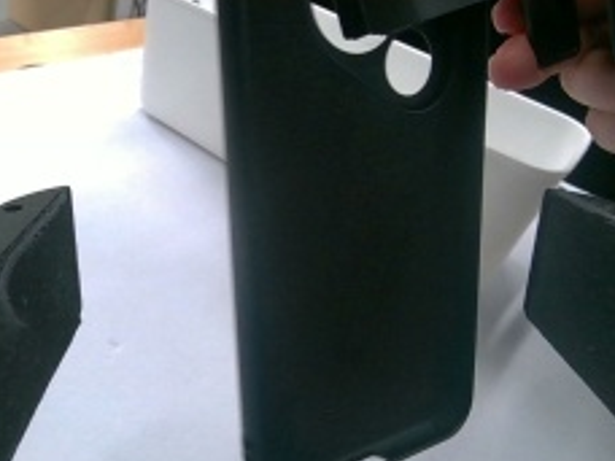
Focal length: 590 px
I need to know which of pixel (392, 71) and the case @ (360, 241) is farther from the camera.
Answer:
pixel (392, 71)
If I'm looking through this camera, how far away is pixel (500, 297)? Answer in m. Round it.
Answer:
0.36 m
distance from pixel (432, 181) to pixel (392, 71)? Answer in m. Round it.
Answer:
0.25 m
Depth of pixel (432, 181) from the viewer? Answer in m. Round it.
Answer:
0.16 m
